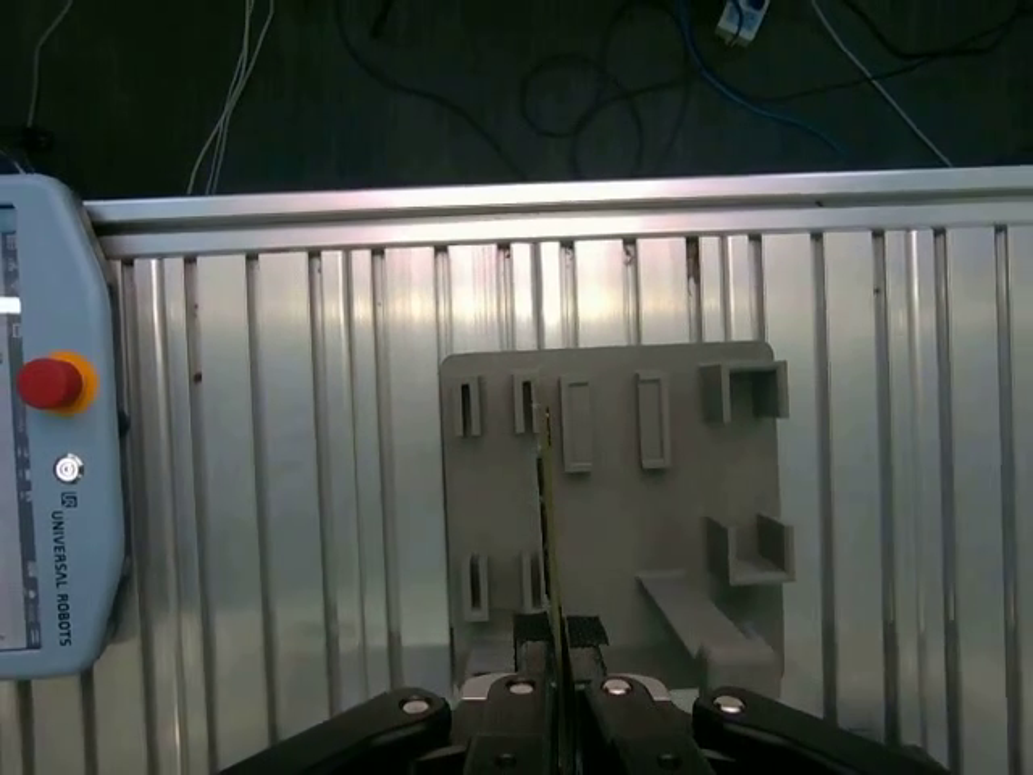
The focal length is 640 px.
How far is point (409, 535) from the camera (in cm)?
40.4
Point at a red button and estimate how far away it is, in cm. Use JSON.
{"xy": [50, 381], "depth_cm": 34.9}
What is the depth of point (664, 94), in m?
1.25
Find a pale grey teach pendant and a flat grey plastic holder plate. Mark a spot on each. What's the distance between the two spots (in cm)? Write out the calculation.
Pale grey teach pendant: at (50, 533), depth ≈ 36.9 cm
Flat grey plastic holder plate: at (678, 486), depth ≈ 39.7 cm
Gap in the image plane ≈ 37.3 cm
Depth gap = 39.7 − 36.9 = 2.8 cm
Distance = √(gap in the image plane² + depth gap²) = √(37.3² + 2.8²) = 37.4 cm
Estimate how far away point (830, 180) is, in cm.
40.1
